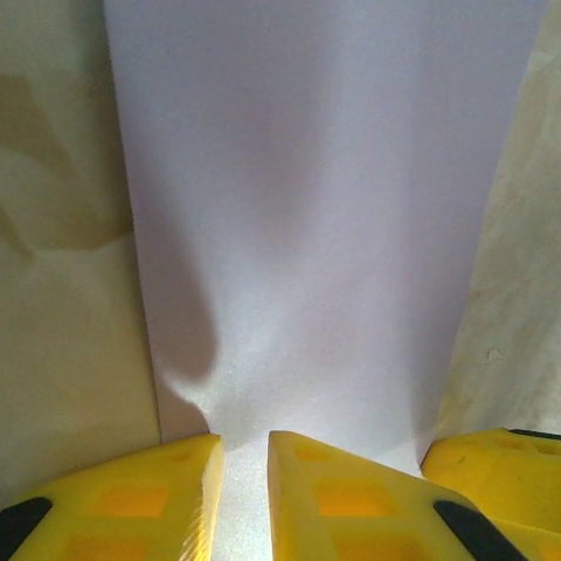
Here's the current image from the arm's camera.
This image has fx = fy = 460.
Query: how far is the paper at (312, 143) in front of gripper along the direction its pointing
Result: Approx. 1.0 centimeters.
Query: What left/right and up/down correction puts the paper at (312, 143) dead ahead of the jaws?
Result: Right 1.2 centimeters; up 5.9 centimeters.
